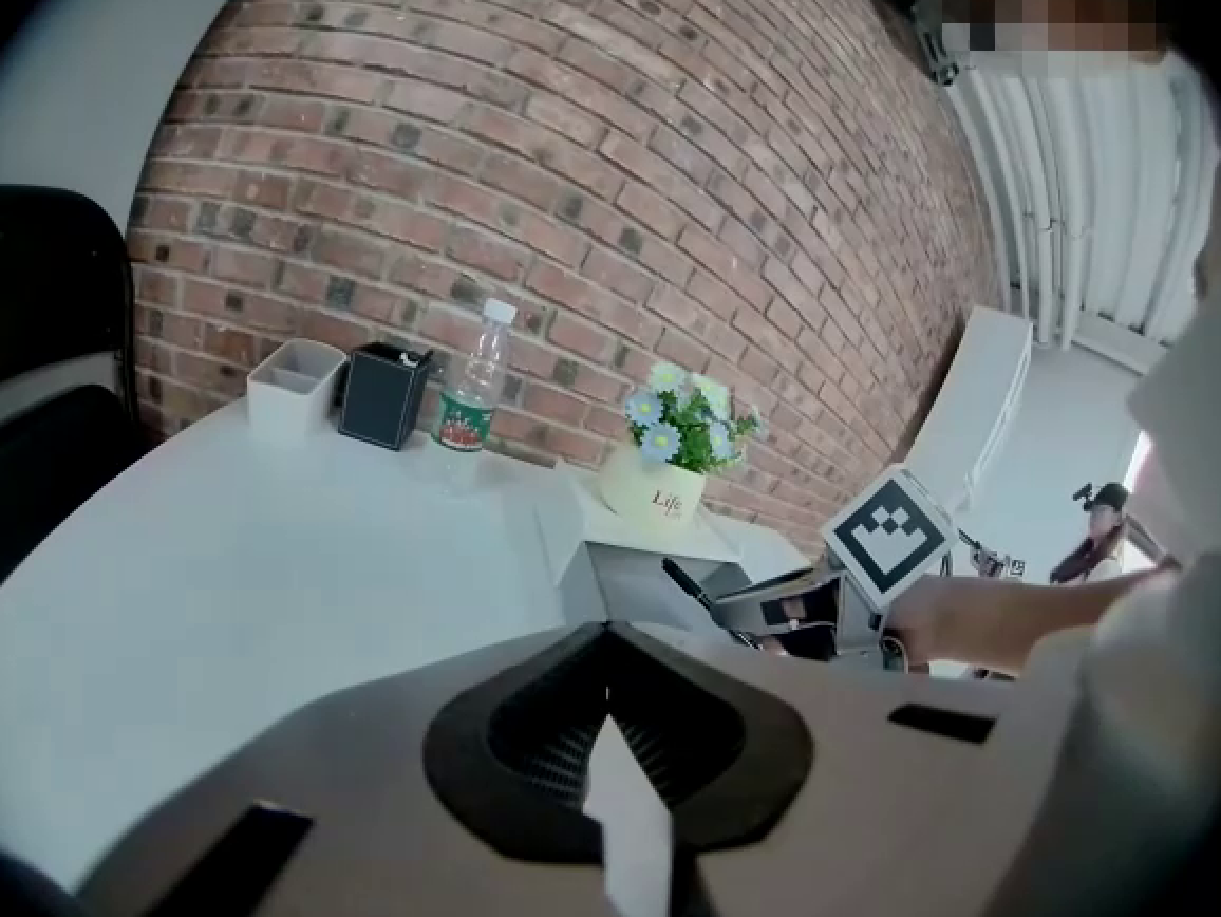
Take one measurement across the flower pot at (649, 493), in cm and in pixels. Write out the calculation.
Actual span ≈ 12.0 cm
Edge pixels: (600, 471), (693, 510)
Apparent span = sqrt((693 - 600)^2 + (510 - 471)^2) = 101 px
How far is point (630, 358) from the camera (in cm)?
53.7
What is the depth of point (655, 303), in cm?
50.5
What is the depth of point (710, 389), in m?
0.286
